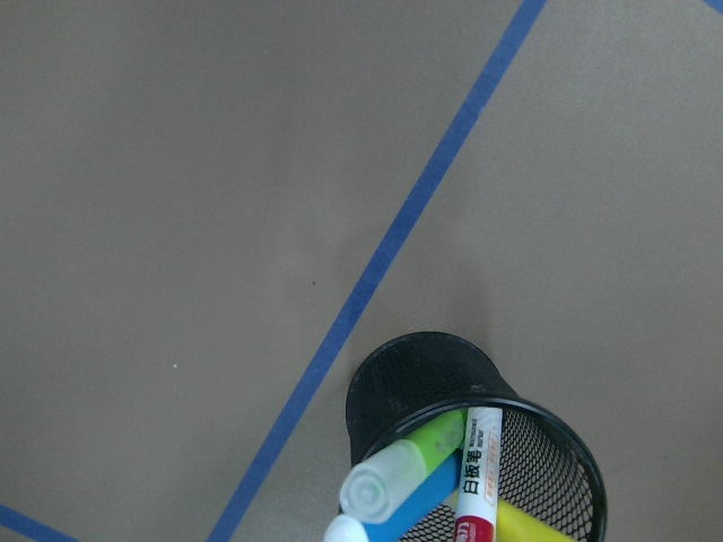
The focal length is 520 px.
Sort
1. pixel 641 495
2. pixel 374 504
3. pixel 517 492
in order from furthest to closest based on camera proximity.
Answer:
pixel 641 495 → pixel 517 492 → pixel 374 504

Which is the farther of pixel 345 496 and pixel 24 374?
pixel 24 374

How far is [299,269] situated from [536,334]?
0.123 m

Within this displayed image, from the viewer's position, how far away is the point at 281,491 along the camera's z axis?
268mm

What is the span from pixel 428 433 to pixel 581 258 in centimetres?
13.8

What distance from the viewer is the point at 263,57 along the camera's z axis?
240mm

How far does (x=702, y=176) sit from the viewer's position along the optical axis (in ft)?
0.844

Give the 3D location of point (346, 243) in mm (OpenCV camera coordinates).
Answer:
(-8, -13, 253)

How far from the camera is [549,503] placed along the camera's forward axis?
0.202 m

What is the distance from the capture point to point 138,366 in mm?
256

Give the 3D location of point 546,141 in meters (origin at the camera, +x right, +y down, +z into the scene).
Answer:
(0.089, -0.062, 0.252)

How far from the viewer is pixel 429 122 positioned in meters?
0.248

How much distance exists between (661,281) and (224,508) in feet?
0.824

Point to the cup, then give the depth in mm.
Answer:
(418, 378), 203 mm

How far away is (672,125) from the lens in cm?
25.3

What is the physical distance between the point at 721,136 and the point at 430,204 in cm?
14.7

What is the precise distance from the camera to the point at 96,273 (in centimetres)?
24.9
